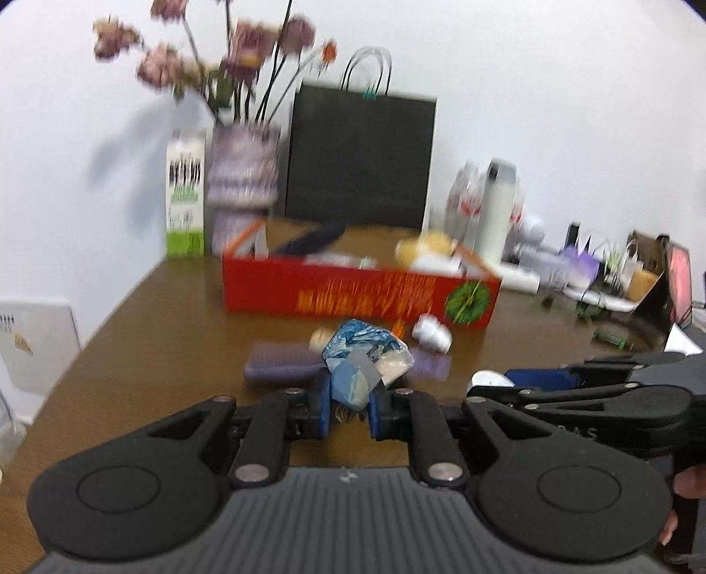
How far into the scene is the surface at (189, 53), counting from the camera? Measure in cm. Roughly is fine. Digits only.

49

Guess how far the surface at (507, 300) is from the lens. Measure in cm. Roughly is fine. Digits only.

51

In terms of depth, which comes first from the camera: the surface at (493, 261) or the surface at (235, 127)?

surface at (235, 127)

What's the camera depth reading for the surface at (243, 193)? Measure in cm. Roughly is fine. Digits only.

51

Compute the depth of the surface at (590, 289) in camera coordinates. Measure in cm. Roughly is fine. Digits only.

63

